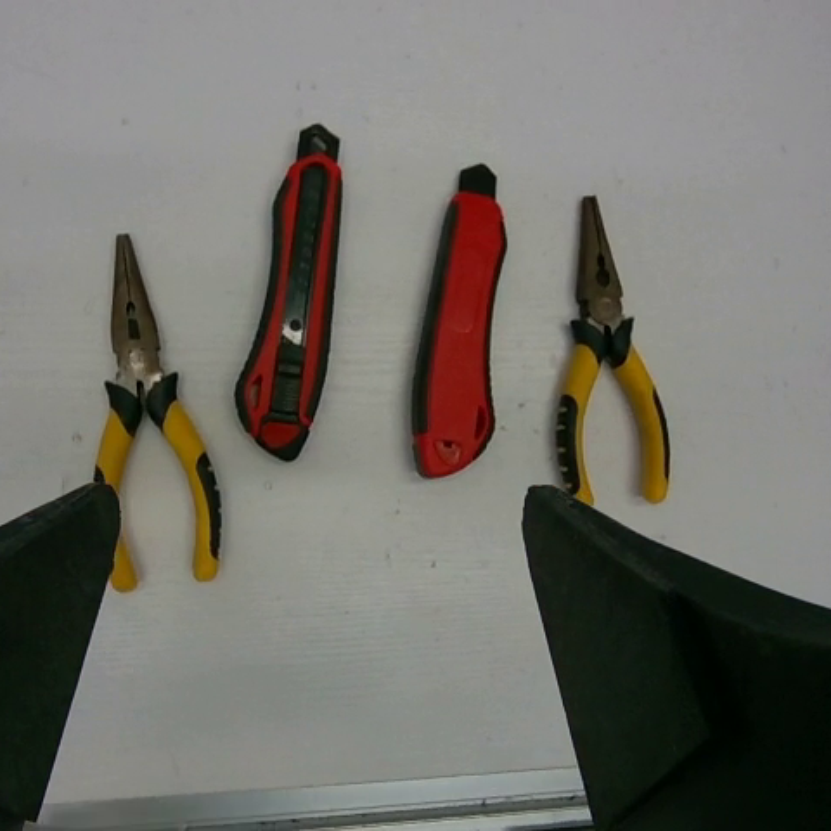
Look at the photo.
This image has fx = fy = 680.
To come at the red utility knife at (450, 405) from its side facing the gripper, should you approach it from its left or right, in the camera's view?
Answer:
left
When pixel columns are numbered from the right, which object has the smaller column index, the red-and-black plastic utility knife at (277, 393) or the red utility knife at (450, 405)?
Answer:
the red utility knife
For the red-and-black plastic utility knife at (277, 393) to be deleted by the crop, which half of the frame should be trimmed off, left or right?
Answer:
left
